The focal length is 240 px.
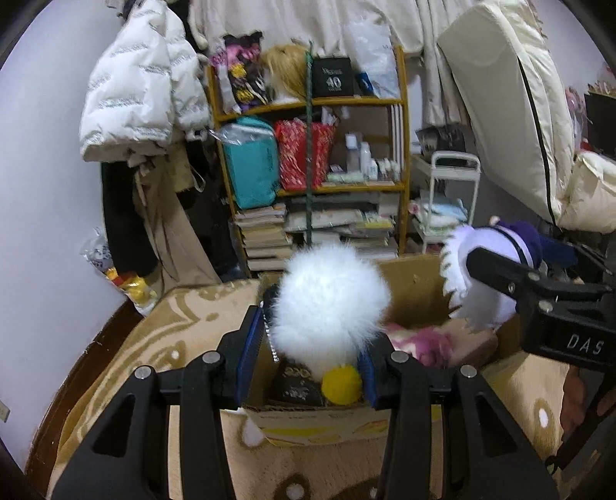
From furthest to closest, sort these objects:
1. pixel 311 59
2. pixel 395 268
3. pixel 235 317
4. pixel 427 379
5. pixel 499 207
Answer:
pixel 499 207 → pixel 311 59 → pixel 235 317 → pixel 395 268 → pixel 427 379

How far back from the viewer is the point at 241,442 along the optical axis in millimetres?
170

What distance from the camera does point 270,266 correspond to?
1.004 m

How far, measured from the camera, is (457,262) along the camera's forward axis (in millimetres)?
122

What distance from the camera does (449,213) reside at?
2.381 feet

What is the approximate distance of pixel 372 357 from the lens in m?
0.078

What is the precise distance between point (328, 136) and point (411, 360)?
0.825 m

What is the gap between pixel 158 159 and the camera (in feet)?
2.294

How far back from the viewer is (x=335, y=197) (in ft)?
2.988

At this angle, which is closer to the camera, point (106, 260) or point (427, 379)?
point (427, 379)

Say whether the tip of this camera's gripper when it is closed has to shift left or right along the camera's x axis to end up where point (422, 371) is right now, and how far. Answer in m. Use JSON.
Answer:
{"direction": "right", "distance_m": 0.041}

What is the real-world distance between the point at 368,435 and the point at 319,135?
0.811 meters

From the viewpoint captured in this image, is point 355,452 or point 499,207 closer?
point 355,452

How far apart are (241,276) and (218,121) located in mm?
709

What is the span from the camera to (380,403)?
0.063 m

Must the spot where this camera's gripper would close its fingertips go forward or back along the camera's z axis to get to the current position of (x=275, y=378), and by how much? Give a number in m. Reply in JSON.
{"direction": "forward", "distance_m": 0.049}

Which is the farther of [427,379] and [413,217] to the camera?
[413,217]

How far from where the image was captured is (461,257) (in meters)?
0.121

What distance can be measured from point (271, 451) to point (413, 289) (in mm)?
231

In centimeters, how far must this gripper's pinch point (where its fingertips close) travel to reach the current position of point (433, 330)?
14.0

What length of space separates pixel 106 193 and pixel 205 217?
0.460 meters

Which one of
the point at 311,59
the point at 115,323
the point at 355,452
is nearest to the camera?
the point at 355,452

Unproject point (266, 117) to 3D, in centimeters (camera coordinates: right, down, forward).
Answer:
(-13.8, -48.7, 76.4)

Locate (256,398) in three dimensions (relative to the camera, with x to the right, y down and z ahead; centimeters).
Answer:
(-3.3, 10.0, 13.6)

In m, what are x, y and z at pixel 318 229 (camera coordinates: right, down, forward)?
(0.057, -0.086, 0.948)

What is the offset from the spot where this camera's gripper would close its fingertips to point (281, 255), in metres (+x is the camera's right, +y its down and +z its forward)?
(-0.097, -0.015, 0.852)

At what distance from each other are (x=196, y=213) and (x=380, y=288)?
98.8 cm
